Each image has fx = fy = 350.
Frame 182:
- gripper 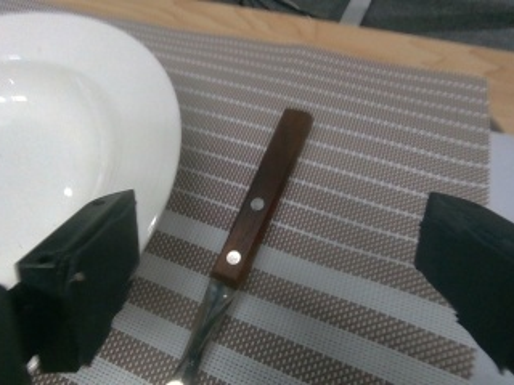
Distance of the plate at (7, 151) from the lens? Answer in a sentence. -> The camera's distance to the plate at (7, 151) comes out to 18.0 centimetres.
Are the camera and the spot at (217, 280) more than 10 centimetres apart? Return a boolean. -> True
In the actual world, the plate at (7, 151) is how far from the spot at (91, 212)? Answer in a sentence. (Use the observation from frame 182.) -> Measured in 3D, the distance from the plate at (7, 151) to the spot at (91, 212) is 14.4 centimetres.
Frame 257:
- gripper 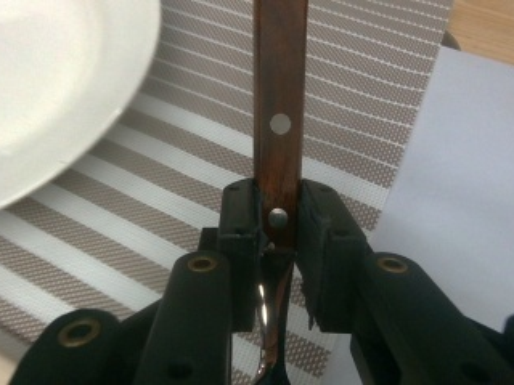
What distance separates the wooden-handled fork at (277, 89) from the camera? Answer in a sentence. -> The image puts the wooden-handled fork at (277, 89) at a depth of 8.2 centimetres.
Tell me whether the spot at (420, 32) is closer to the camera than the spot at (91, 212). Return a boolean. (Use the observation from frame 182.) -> False
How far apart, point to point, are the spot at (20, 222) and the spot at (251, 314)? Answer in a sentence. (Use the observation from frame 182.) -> From the spot at (20, 222) to the spot at (251, 314) it is 11.6 centimetres.
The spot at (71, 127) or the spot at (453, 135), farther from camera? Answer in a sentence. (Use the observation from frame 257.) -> From the camera's viewpoint, the farther of the spot at (71, 127) and the spot at (453, 135) is the spot at (453, 135).
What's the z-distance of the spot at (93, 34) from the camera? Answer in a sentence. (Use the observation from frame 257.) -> The scene depth at the spot at (93, 34) is 19.3 centimetres.
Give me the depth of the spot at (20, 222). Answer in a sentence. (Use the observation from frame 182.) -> The scene depth at the spot at (20, 222) is 15.9 centimetres.
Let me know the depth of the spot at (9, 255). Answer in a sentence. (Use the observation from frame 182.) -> The spot at (9, 255) sits 15.0 centimetres from the camera.
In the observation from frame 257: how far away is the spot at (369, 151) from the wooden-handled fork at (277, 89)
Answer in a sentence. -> Going straight from the wooden-handled fork at (277, 89) to the spot at (369, 151) covers 11.0 centimetres.
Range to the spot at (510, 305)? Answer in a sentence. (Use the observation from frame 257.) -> The z-distance from the camera to the spot at (510, 305) is 15.1 centimetres.
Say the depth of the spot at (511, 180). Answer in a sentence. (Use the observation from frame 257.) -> Relative to the camera, the spot at (511, 180) sits at a depth of 17.3 centimetres.
